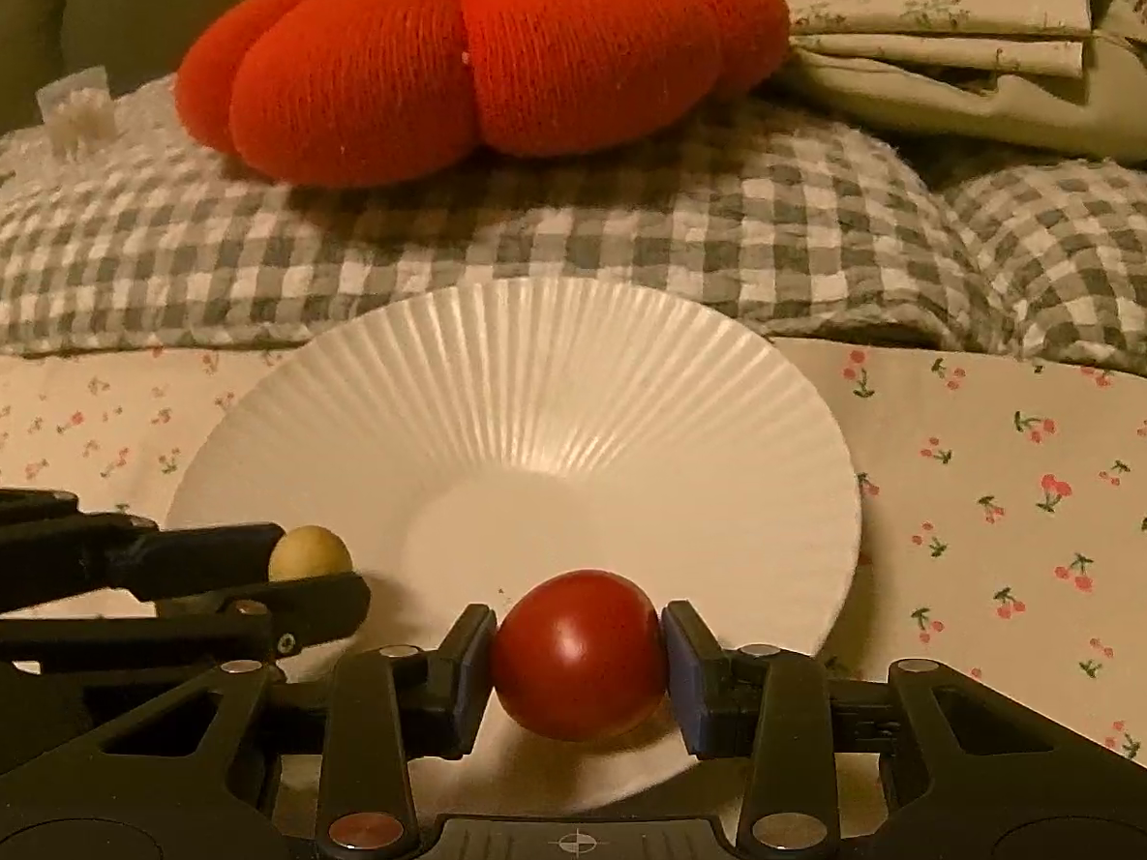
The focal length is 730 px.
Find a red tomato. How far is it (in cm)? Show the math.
Pixel: (581, 648)
Edge pixels: (565, 573), (589, 740)
Size in the image = sqrt((589 - 565)^2 + (740 - 573)^2) = 169 px
Actual size ≈ 3.1 cm
Depth = focal length * actual size / size in the image = 730 * 3.1 / 169 = 13.4 cm
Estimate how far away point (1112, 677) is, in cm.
17.2
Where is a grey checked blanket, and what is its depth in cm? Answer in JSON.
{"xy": [764, 212], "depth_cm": 31.4}
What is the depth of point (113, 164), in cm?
40.5
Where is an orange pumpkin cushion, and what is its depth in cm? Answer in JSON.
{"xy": [559, 42], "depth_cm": 27.3}
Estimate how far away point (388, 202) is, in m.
0.336
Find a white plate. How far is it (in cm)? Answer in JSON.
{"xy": [490, 438], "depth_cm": 26.4}
